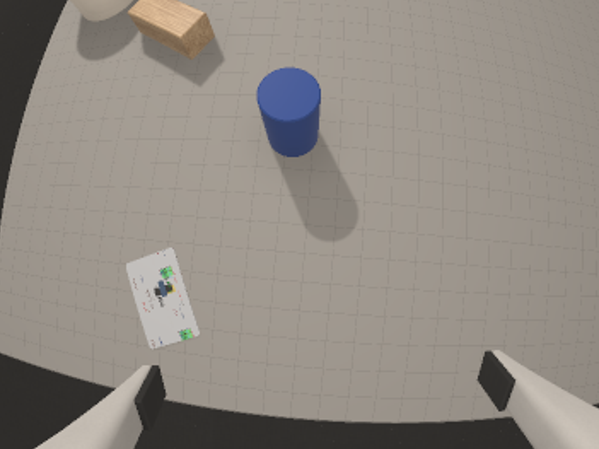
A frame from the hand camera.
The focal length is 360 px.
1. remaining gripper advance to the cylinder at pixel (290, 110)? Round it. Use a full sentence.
The forward offset of the cylinder at pixel (290, 110) from the gripper's fingertips along the gripper's pointing direction is 7 in.
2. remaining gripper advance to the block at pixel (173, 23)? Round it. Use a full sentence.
The forward offset of the block at pixel (173, 23) from the gripper's fingertips along the gripper's pointing direction is 11 in.
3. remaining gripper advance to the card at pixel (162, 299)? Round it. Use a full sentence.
The forward offset of the card at pixel (162, 299) from the gripper's fingertips along the gripper's pointing direction is 8 in.
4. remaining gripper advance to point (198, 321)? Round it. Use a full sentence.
The forward offset of point (198, 321) from the gripper's fingertips along the gripper's pointing direction is 8 in.
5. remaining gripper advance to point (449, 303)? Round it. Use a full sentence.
The forward offset of point (449, 303) from the gripper's fingertips along the gripper's pointing direction is 8 in.
